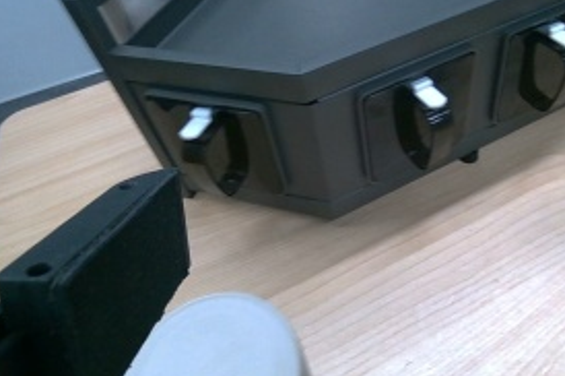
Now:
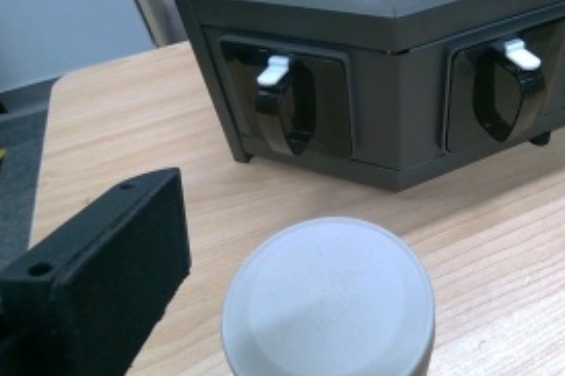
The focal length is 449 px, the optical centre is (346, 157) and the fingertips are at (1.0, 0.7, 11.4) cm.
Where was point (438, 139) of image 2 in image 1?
[363, 171]
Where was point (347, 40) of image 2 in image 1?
[261, 93]
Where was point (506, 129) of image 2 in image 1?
[427, 157]
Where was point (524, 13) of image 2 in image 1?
[430, 53]
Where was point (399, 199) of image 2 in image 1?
[335, 226]
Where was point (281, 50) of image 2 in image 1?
[202, 103]
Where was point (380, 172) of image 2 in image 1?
[313, 204]
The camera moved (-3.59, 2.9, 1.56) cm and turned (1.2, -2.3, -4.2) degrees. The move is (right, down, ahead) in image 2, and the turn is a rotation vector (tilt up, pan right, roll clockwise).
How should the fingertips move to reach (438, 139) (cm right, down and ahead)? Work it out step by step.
Same point in image 1: (363, 171)
Lens distortion: small
Without the rotation = (363, 171) rotated by (-1.2, 2.3, 4.2) degrees = (380, 182)
Parallax in x = 380 - 438 = -58 px
Pixels from centre = 380 - 346 = 34 px
Depth = (focal length · move right - pixels from centre · move ahead) / parallax = (449 · (-3.59) - 34 · 1.56) / (-58) = (-1611.91 - 53.04) / (-58) = -1664.95 / (-58) = 28.7 cm
Right of the camera = (x - centre x) · depth / focal length = (438 - 346) · 28.7 / 449 = 5.9 cm
Down from the camera = (y - centre y) · depth / focal length = (139 - 157) · 28.7 / 449 = -1.2 cm
From the fingertips = (right, down, depth) - fingertips = (5.9, -1.2, 28.7) - (1.0, 0.7, 11.4) = (4.9, -1.9, 17.3) cm
Between the fingers? no
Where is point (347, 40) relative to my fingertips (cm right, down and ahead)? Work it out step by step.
Same point in image 1: (261, 93)
Lens distortion: small
Without the rotation = (261, 93) rotated by (-1.2, 2.3, 4.2) degrees = (284, 98)
Parallax in x = 284 - 347 = -63 px
Pixels from centre = 284 - 346 = -62 px
Depth = (focal length · move right - pixels from centre · move ahead) / parallax = (449 · (-3.59) - (-62) · 1.56) / (-63) = (-1611.91 - (-96.72)) / (-63) = -1515.19 / (-63) = 24.1 cm
Right of the camera = (x - centre x) · depth / focal length = (347 - 346) · 24.1 / 449 = 0.1 cm
Down from the camera = (y - centre y) · depth / focal length = (40 - 157) · 24.1 / 449 = -6.3 cm
From the fingertips = (right, down, depth) - fingertips = (0.1, -6.3, 24.1) - (1.0, 0.7, 11.4) = (-0.9, -7.0, 12.7) cm
Between the fingers? no
